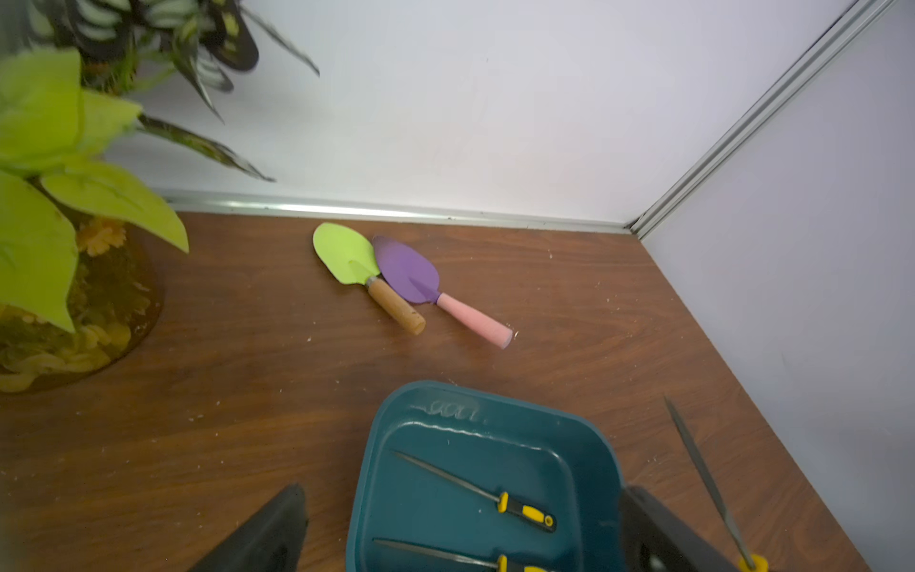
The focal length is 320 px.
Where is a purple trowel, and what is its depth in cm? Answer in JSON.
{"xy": [411, 275], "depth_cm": 42.3}
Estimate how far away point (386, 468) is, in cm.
29.8
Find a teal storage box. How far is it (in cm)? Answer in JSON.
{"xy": [519, 447], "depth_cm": 35.2}
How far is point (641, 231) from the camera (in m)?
0.733
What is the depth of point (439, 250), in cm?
47.6
